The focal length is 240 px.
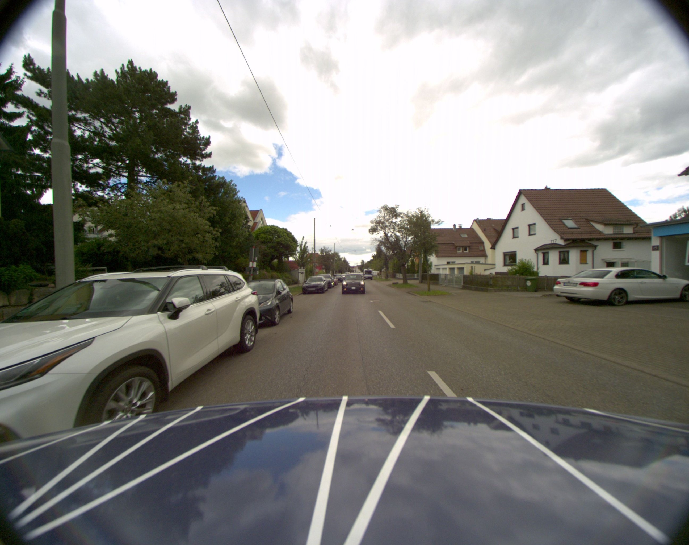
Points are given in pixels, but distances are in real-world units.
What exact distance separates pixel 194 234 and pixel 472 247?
157 ft

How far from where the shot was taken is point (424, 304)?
13391mm

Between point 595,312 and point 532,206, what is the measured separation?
66.0 ft

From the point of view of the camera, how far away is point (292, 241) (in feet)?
114

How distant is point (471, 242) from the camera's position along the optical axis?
4676cm

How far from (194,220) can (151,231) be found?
4.09ft

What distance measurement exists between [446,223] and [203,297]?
16881 millimetres

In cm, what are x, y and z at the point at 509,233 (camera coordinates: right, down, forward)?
(1843, -469, 2715)

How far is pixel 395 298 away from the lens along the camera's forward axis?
51.6 ft

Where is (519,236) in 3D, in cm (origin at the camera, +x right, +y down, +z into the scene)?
(1873, -411, 2614)

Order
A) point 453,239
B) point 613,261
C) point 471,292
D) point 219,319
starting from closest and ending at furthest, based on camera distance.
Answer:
point 219,319, point 471,292, point 613,261, point 453,239

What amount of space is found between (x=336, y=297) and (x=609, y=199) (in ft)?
98.0

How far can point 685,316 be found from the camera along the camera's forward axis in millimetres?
7318

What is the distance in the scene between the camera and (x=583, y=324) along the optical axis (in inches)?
281

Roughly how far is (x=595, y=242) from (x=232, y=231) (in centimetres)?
3066

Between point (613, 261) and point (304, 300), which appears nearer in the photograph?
point (304, 300)

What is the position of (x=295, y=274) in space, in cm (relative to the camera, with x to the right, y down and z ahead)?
(-802, -6, 3843)

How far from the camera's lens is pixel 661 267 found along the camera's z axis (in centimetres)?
1081

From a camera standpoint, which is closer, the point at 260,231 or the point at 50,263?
the point at 50,263

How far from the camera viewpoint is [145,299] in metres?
3.18

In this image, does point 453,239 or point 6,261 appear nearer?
point 6,261

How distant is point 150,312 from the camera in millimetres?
2792

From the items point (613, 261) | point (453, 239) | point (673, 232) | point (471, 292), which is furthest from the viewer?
point (453, 239)
